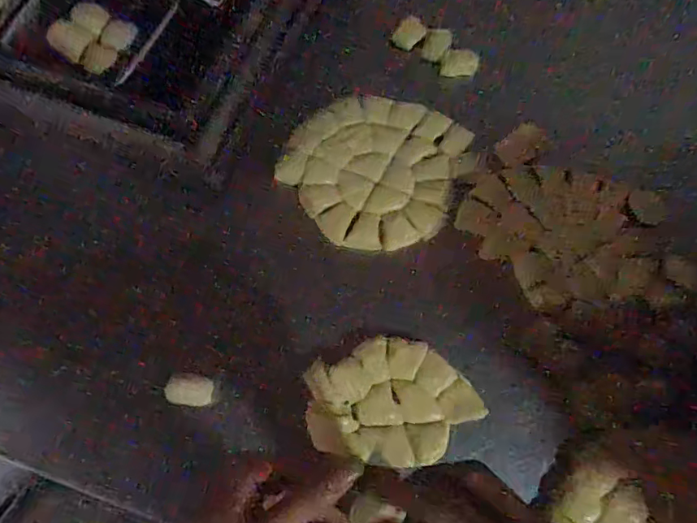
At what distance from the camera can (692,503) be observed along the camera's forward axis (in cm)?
45.1

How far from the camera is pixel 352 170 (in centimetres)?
54.7

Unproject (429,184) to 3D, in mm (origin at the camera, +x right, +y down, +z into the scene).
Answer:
(86, -82, 545)

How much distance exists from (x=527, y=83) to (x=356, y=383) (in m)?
0.380

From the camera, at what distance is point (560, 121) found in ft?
1.828

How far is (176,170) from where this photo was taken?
469 millimetres

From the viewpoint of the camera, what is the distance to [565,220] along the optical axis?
1.768 feet

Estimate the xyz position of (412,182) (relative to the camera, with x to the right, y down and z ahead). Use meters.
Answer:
(0.068, -0.085, 0.547)

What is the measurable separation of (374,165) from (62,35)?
30.9 centimetres

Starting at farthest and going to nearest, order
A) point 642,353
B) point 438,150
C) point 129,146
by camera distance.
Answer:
point 438,150 > point 642,353 > point 129,146

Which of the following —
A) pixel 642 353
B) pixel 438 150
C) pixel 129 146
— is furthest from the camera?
pixel 438 150

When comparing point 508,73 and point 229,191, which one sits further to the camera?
point 508,73

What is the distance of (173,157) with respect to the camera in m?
0.469

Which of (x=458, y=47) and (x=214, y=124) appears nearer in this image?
(x=214, y=124)

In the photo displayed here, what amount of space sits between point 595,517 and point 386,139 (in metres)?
0.416

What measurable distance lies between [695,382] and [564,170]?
238mm

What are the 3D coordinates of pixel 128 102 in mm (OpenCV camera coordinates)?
(-192, -139, 448)

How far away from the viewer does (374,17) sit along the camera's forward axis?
0.594m

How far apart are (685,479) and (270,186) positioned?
46.9 centimetres

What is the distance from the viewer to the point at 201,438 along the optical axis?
0.455 metres

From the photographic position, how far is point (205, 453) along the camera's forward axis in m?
0.450

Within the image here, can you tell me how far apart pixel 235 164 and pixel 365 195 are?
13.6cm
